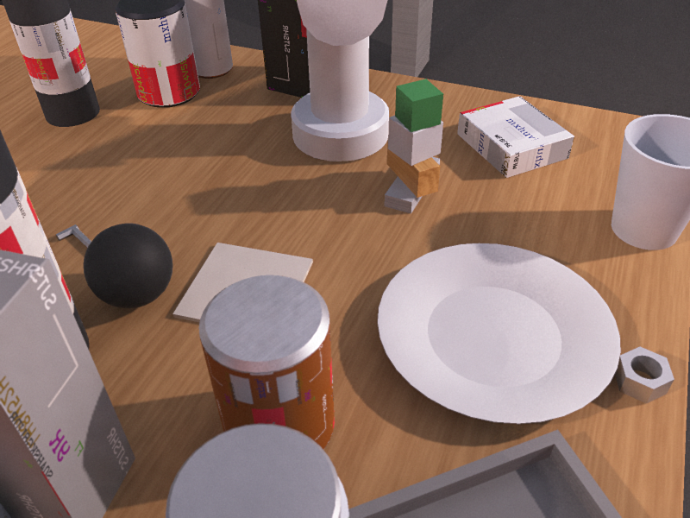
closest to cam between the point at (x=32, y=469) and the nut at (x=647, y=366)?
A: the point at (x=32, y=469)
B: the nut at (x=647, y=366)
=> A
Who's closer to the camera, the point at (x=187, y=300) or the point at (x=605, y=159)?
A: the point at (x=605, y=159)
B: the point at (x=187, y=300)
=> B
Identify the one closer to the camera: the cup at (x=653, y=182) or the point at (x=535, y=42).
A: the cup at (x=653, y=182)
B: the point at (x=535, y=42)
=> A
How far is the nut at (x=647, y=366) away from the block at (x=414, y=142)?
A: 43.8 centimetres
B: 26.0 centimetres
=> B
Of the block at (x=414, y=142) and the point at (x=535, y=88), which has the smaller depth?
A: the block at (x=414, y=142)
B: the point at (x=535, y=88)
=> A
Which is at a greater distance from the camera, the point at (x=86, y=98) or the point at (x=680, y=75)?
A: the point at (x=86, y=98)
B: the point at (x=680, y=75)
=> B
